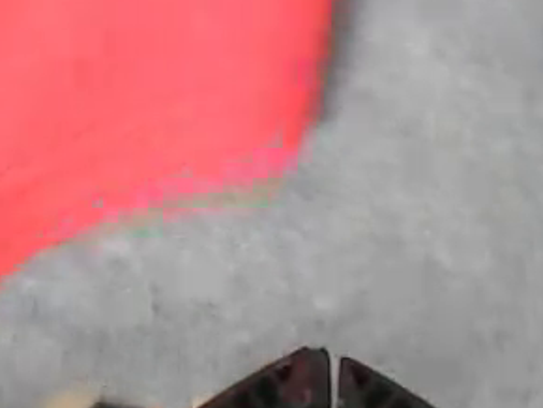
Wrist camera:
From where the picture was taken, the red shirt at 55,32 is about 19.3 cm away.
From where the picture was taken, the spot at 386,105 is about 18.6 cm away.
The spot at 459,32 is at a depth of 17.6 cm.
